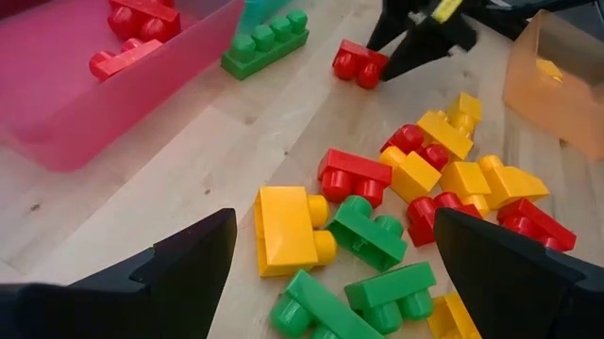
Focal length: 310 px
Query: Sweeping across the picture rightward, which of the long green block at [259, 48] or the small green block at [370, 238] gets touched first?
Result: the long green block
Query: Suppose the image is a map with north at the bottom. Is the yellow block at [296, 248] north of the long green block at [259, 48]?
Result: yes
Query: Viewing this photo on a small screen that starts at the top and scrolls down, which of the red block at [351, 174] or the small green block at [370, 238] comes into view last?
Result: the small green block
Query: If the small green block at [370, 238] slid into the long green block at [259, 48], which way would the long green block at [259, 48] get knocked from the camera's view, right or left?
Result: left
